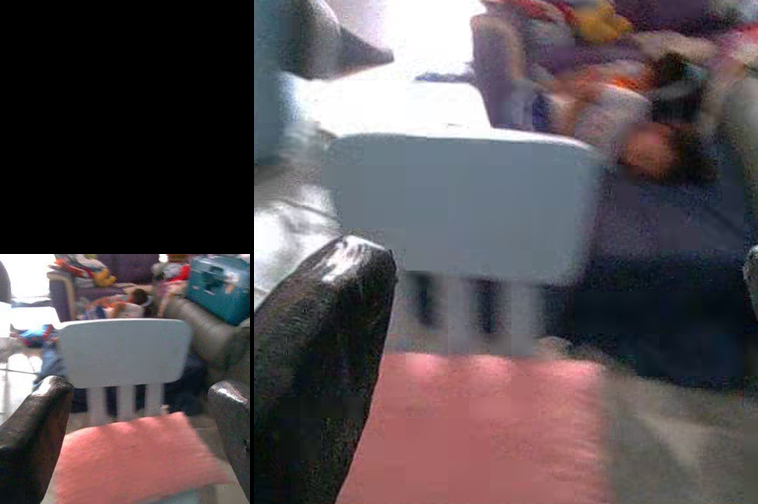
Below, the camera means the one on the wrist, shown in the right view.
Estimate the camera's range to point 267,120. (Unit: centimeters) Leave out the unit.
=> 103.6
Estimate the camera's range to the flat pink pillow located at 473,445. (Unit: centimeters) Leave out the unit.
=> 57.5
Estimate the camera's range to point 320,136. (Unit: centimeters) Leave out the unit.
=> 102.4
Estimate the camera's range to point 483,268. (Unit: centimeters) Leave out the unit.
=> 64.8
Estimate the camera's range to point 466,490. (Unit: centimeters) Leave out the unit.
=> 54.3
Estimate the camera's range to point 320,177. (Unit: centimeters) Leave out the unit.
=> 65.5
